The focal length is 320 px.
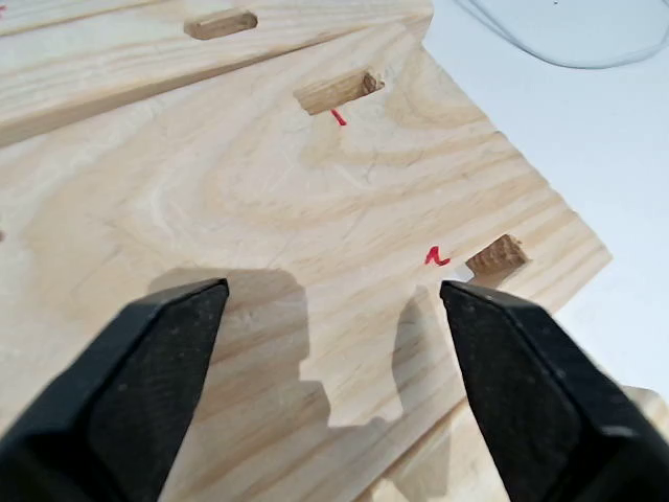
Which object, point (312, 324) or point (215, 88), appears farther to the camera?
point (215, 88)

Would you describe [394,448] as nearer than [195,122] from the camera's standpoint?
Yes

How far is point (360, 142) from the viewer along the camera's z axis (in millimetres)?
132

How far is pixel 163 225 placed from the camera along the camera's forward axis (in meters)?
0.107

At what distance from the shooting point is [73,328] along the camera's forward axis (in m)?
0.092

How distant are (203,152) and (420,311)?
0.099 m

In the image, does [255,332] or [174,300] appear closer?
[174,300]

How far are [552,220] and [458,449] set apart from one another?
100 millimetres

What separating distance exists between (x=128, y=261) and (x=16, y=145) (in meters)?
0.060

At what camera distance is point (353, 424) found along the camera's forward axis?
0.096 metres

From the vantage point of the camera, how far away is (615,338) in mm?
123

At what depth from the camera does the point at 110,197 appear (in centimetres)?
10.7

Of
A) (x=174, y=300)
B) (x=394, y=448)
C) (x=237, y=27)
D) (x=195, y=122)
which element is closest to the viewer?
(x=174, y=300)

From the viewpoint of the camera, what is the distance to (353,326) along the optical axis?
0.107 m

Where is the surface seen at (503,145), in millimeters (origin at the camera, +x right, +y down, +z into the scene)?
(77, -56, 145)

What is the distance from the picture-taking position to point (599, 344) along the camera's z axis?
12.1cm

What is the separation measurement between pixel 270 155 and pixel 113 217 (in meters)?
0.058

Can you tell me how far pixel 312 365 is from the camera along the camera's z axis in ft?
0.329

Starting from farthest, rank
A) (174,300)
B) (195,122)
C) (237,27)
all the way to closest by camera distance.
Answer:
(237,27) > (195,122) > (174,300)

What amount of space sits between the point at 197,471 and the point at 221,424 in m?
0.012

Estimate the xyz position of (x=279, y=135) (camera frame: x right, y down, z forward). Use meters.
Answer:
(-0.022, -0.054, 0.127)

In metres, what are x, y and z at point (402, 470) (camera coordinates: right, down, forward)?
(0.020, 0.059, 0.094)
